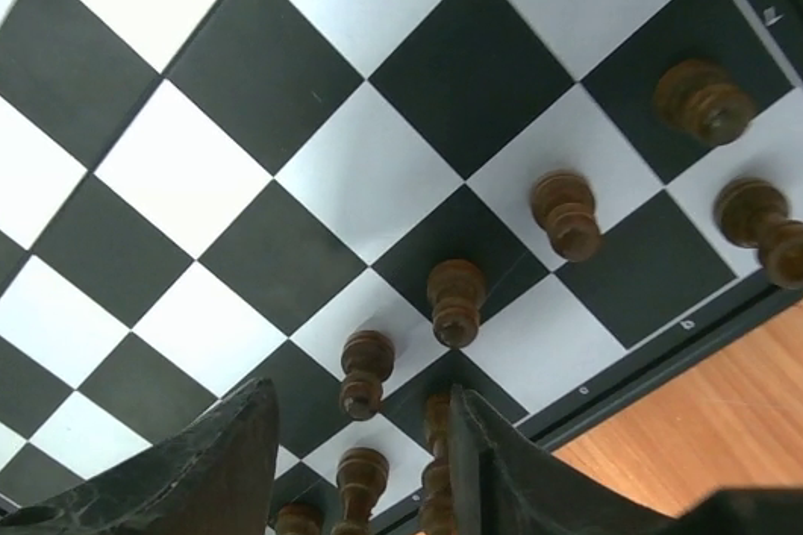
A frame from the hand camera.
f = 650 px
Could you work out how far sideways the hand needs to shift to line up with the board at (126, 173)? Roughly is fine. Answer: 6 cm to the left
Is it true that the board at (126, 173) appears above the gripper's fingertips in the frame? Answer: yep
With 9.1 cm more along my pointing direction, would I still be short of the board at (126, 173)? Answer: nope
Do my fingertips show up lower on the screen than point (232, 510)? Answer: nope
